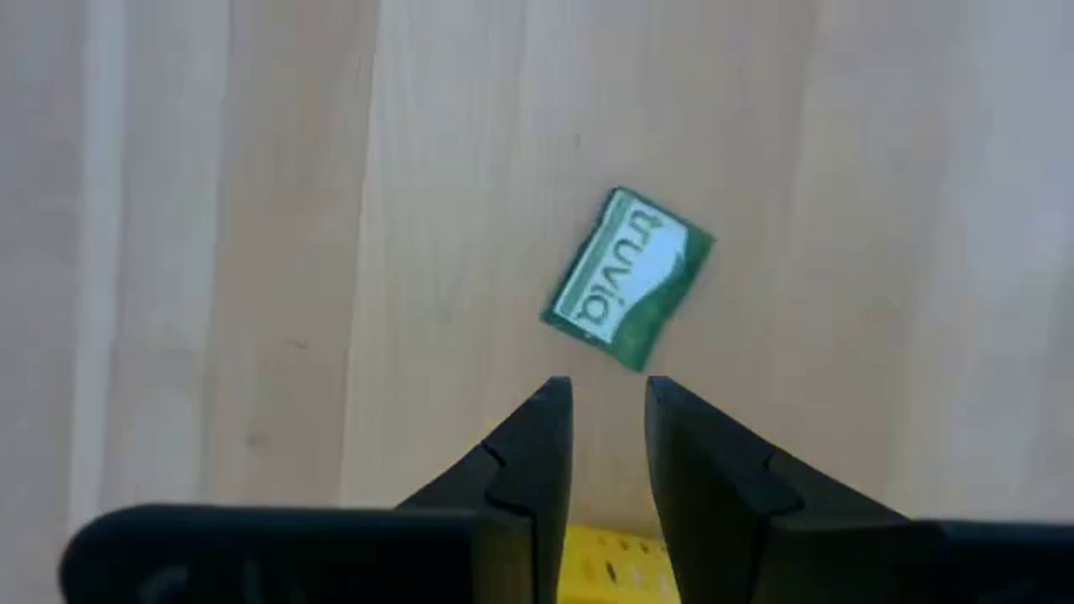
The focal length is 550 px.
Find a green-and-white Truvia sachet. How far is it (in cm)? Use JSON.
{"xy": [643, 252], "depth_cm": 17.6}
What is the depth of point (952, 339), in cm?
17.7
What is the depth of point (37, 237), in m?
0.177
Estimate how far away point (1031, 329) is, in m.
0.176
